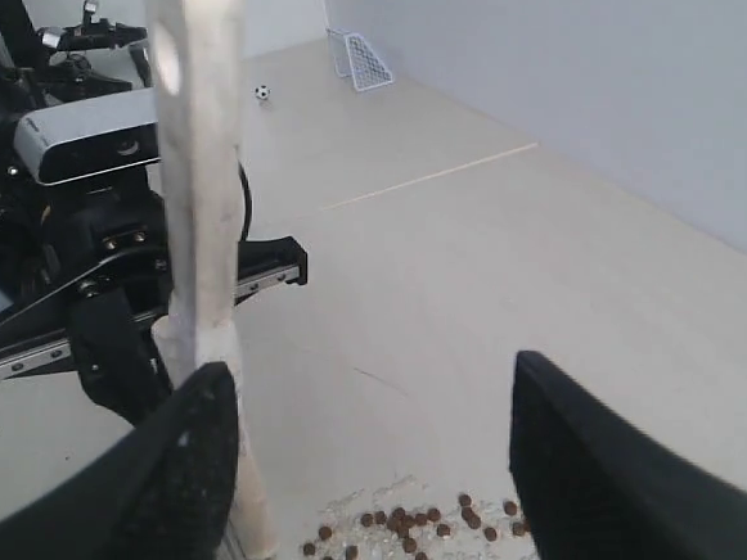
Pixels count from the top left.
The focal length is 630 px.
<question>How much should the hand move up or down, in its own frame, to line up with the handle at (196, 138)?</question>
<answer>Up by 48 millimetres.</answer>
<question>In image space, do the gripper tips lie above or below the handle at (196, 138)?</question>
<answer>Below.</answer>
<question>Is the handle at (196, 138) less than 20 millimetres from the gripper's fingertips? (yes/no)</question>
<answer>No.</answer>
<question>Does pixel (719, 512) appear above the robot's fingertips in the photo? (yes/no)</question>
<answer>No.</answer>
